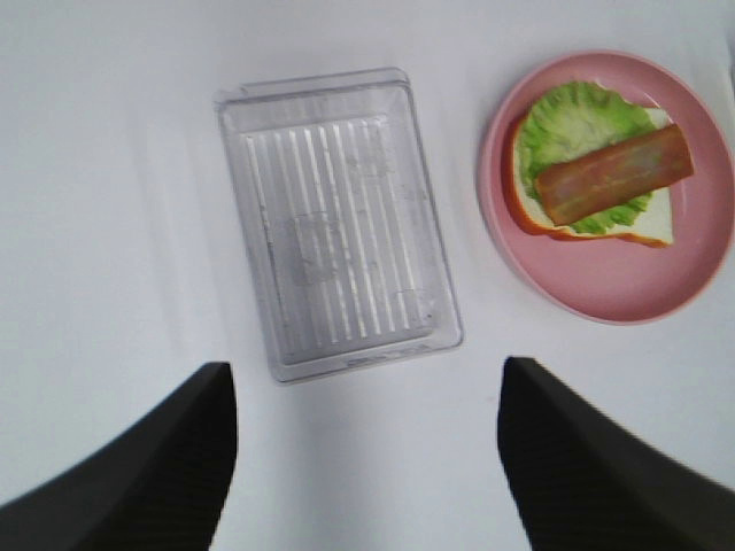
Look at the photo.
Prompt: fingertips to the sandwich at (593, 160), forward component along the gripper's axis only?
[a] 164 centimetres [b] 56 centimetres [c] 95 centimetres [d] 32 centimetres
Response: [d]

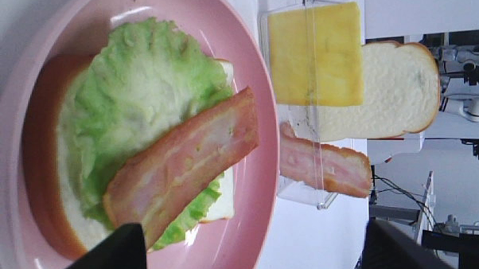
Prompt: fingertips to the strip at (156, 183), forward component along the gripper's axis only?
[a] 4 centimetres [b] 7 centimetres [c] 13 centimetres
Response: [b]

